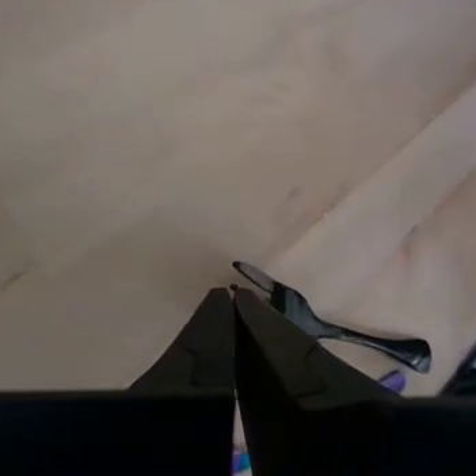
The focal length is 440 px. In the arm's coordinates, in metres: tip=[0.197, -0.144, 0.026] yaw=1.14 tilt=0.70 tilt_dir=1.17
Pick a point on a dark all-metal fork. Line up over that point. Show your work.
Dark all-metal fork: at (338, 330)
Spot straight below the gripper: (158, 269)
Error right in the image ≈ 0.096 m
Error up in the image ≈ -0.055 m
Image right, in the arm's axes = (cos(yaw), sin(yaw)) = (cos(1.14), sin(1.14)) = (0.418, 0.909)
Image up, in the arm's axes = (-sin(yaw), cos(yaw)) = (-0.909, 0.418)
Move = error right × image right + error up × image up = 0.096 × (0.418, 0.909) + (-0.055) × (-0.909, 0.418) = (0.090, 0.064) m
Goal = tip + move = (0.197, -0.144) + (0.090, 0.064) = (0.287, -0.080) m
Distance to move = √(0.090² + 0.064²) = 0.110 m
Lined up to begin with (within 0.02 m)? 0.110 ≥ 0.02, so no
